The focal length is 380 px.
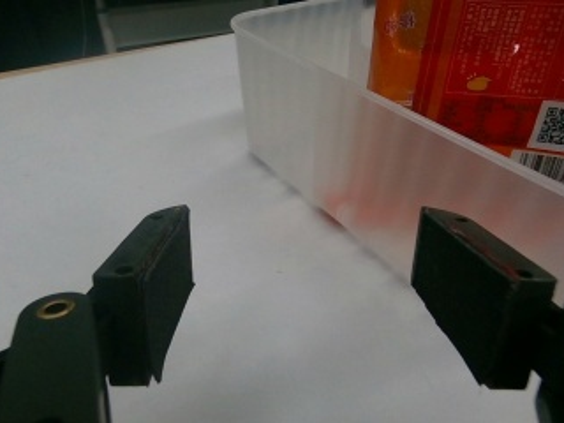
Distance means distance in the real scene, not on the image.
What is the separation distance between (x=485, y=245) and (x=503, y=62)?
0.510 ft

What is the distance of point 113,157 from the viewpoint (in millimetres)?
280

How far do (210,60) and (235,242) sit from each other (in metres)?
0.270

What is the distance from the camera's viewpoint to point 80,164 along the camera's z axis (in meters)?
0.272

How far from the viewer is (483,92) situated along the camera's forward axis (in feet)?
0.665

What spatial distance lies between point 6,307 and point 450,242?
0.206m

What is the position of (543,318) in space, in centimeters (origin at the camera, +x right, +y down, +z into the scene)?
(4.8, 2.0, 7.2)

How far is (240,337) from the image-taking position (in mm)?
182

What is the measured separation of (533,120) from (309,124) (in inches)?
4.56

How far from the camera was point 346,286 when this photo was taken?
20.7 cm

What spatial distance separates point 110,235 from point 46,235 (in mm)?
38

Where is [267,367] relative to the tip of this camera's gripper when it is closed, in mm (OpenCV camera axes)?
(-12, 63, 58)

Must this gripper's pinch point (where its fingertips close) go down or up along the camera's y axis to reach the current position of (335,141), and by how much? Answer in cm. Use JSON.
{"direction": "up", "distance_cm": 4.4}

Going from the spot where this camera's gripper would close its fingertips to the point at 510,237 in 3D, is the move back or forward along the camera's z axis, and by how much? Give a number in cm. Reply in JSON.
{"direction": "forward", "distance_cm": 3.3}

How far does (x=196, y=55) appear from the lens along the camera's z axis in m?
0.429

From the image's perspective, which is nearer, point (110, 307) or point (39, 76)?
point (110, 307)

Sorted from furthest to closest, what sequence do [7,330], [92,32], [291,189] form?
[92,32]
[291,189]
[7,330]

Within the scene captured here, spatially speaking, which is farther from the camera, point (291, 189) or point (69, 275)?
point (291, 189)

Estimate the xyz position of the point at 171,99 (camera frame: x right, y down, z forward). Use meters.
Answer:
(-0.102, -0.103, 0.348)

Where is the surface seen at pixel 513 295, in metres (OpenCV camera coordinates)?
(0.042, 0.015, 0.071)

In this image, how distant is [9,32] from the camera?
4.344 ft

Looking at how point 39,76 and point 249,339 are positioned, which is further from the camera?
point 39,76

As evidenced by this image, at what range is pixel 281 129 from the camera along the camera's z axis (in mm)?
240

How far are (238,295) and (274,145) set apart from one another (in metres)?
0.105

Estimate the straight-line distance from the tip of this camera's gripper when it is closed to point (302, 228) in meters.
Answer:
0.123

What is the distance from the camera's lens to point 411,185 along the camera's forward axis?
17.5 cm

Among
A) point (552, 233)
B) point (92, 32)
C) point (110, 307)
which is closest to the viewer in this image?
point (110, 307)
